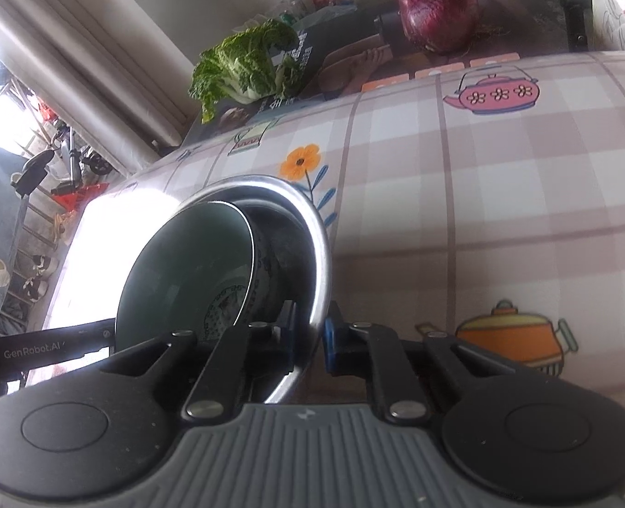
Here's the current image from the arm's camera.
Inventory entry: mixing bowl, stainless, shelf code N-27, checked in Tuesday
Give the depth of the metal basin seen at <318, 242> relative to the camera.
Answer:
Roughly 137 millimetres.
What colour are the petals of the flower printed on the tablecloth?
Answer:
Orange
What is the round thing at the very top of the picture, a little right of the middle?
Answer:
A red onion
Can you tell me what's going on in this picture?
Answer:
A black gripper is at the rim of a shiny metal bowl with a dark green bowl inside it, on a checked tablecloth printed with teapots and flowers, with a leafy green vegetable and a red onion behind.
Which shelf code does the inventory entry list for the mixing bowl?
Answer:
The shelf code listed is N-27.
Depth estimate for the spot at pixel <493, 129>, please.
Answer:
Roughly 191 millimetres.
